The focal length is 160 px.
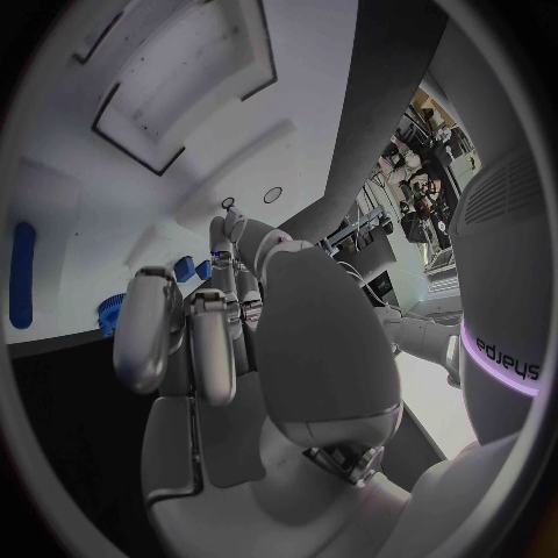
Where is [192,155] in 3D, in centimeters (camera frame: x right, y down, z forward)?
(-5.0, -6.1, 7.8)

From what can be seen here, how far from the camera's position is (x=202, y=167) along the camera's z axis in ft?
0.296

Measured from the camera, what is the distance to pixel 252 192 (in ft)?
0.449

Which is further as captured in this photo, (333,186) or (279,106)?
(333,186)

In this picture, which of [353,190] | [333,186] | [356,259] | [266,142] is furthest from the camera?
[356,259]

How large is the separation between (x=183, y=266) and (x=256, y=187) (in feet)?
0.345

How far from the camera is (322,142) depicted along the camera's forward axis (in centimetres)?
12.9

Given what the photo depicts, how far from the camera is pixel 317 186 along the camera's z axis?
0.678 feet

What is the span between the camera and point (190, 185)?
96 millimetres

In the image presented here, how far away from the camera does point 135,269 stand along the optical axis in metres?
0.123

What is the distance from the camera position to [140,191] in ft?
0.235

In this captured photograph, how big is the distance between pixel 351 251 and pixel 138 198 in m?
1.505

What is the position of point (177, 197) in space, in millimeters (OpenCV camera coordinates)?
(-71, -48, 96)

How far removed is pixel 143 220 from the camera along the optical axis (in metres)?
0.090

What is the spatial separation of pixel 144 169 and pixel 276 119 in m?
0.087

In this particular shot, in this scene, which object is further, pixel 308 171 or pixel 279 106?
pixel 308 171

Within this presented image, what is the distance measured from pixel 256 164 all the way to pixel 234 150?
2.2 cm

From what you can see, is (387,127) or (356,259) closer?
(387,127)

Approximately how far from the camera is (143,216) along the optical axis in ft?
0.289

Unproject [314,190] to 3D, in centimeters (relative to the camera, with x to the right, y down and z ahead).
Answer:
(5.9, -10.3, 21.2)

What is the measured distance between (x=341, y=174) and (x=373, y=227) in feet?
4.618

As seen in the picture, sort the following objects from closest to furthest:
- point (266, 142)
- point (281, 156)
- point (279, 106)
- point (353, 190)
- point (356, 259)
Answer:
point (279, 106)
point (266, 142)
point (281, 156)
point (353, 190)
point (356, 259)

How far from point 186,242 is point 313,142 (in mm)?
148
